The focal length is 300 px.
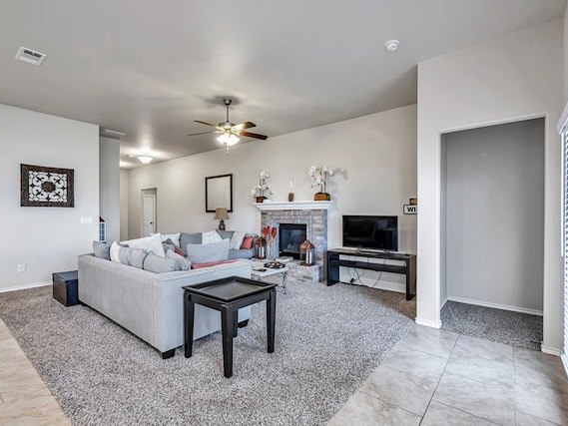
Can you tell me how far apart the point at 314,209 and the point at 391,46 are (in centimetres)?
305

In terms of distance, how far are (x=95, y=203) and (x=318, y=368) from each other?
521cm

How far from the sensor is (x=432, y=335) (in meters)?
2.99

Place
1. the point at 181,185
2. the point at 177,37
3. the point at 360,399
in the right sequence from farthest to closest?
1. the point at 181,185
2. the point at 177,37
3. the point at 360,399

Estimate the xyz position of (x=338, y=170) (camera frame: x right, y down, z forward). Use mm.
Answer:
(1000, -774, 5402)

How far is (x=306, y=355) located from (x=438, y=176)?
7.44 ft

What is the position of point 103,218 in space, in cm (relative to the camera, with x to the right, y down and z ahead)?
(-379, 13, 650)

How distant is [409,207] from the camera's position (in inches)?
180

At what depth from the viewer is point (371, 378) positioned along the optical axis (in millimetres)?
2225

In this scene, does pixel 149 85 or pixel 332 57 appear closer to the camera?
pixel 332 57

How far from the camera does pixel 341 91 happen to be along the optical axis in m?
4.10

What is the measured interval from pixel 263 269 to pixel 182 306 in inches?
73.3

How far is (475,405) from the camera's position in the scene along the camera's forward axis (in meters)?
1.91

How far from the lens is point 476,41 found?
290 cm

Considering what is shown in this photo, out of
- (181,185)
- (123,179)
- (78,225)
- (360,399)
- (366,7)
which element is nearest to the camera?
(360,399)

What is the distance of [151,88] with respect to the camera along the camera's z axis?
404 cm

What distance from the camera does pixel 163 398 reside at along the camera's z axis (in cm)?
202

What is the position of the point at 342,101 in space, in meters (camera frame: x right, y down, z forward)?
(0.88, -1.66, 4.44)

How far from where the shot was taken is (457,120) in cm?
305

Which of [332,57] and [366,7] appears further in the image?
[332,57]

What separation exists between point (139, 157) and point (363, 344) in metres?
7.08

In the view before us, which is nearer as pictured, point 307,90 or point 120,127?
point 307,90

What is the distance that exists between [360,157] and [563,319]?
3.41 metres
